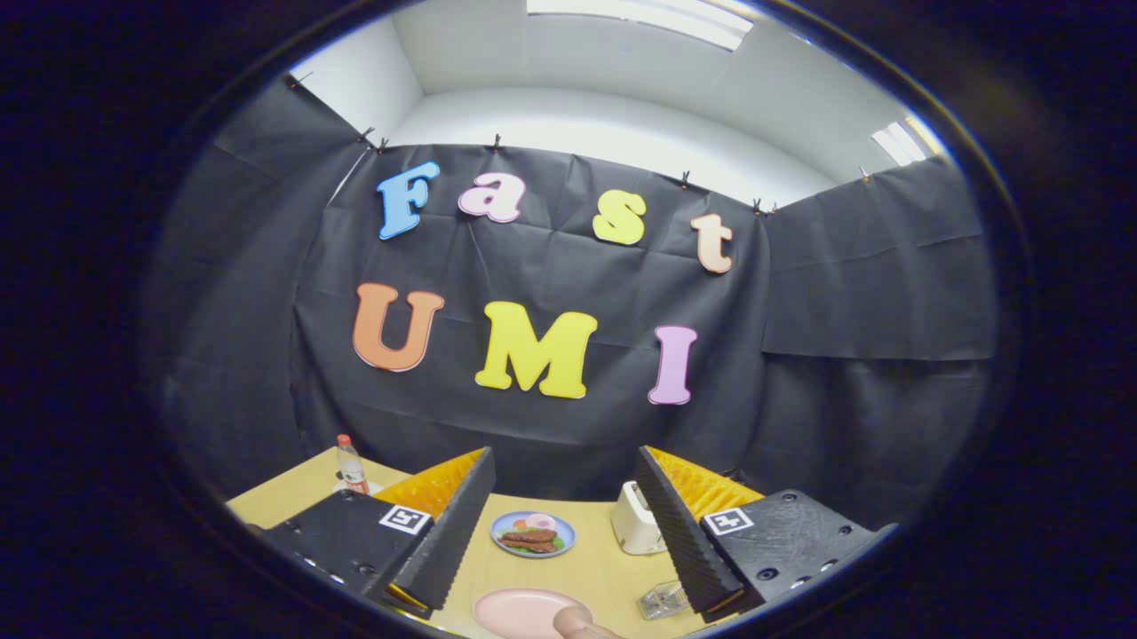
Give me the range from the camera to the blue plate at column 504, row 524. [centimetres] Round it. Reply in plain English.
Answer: Close to 51 cm.
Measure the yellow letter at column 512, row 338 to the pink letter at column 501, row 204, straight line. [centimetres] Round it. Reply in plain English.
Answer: Estimated: 53 cm.
